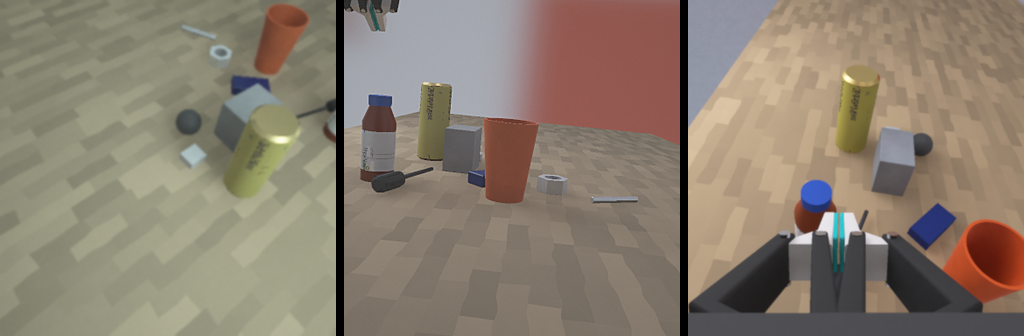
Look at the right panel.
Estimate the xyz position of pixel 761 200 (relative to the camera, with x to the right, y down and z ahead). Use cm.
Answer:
(-13.2, 4.5, 38.2)

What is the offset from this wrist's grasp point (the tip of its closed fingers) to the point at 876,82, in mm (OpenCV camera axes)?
(37, -149, 226)

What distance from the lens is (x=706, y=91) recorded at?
1760mm

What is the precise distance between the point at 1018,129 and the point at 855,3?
2.294 feet

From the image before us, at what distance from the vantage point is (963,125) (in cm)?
56.0

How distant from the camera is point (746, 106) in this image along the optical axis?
0.51 meters

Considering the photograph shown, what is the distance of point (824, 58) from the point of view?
26.46 inches

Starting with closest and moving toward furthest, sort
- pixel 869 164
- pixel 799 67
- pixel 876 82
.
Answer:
pixel 876 82 → pixel 869 164 → pixel 799 67

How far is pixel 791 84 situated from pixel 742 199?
0.973 ft

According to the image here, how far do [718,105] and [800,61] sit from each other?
23.0cm

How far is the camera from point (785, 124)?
49.4 centimetres

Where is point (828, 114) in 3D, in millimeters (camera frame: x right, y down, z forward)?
(-52, -102, 529)

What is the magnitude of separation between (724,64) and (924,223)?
2.12m

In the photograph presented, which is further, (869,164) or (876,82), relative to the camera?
(869,164)

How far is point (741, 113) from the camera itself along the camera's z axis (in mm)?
498

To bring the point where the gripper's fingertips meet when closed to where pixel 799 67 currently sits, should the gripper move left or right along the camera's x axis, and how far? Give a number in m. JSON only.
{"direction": "left", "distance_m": 0.120}

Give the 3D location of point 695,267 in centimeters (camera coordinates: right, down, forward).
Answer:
(-18.3, 11.4, 31.1)

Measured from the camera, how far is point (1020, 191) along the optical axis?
0.46 metres

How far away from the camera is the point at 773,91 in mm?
554

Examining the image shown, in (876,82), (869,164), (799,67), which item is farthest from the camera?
(799,67)

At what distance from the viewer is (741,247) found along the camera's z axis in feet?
1.09

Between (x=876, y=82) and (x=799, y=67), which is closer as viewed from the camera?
(x=876, y=82)

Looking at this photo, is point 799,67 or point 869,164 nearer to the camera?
point 869,164

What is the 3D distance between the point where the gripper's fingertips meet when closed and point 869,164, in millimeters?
307

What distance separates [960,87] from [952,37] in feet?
0.96

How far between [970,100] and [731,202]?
0.53 m
